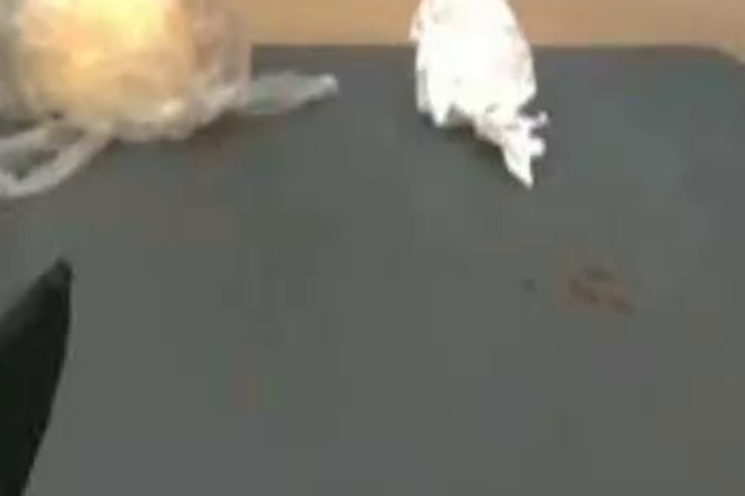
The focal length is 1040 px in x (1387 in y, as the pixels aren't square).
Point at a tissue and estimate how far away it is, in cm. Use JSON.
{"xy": [471, 62], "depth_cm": 44.9}
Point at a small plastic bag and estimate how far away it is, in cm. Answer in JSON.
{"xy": [109, 41], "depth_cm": 40.8}
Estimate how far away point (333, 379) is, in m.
0.30
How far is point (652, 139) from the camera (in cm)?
48.9
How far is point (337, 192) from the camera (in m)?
0.40
